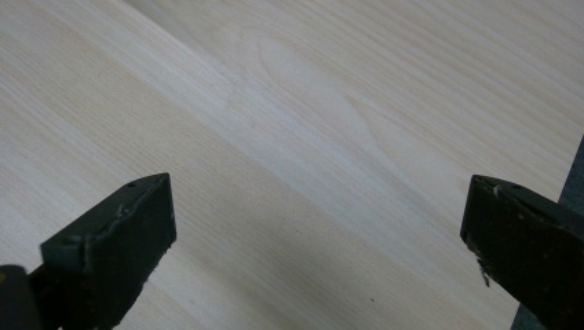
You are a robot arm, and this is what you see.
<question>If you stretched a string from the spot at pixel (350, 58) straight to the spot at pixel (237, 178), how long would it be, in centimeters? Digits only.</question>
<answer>11</answer>
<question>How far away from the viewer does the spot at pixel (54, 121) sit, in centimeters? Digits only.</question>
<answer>16</answer>
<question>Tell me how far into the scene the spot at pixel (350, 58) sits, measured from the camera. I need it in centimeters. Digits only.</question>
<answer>20</answer>
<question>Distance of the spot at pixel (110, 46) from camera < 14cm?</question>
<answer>No.</answer>
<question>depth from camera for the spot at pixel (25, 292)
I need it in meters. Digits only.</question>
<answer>0.05</answer>
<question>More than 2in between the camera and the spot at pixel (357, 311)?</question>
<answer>Yes.</answer>
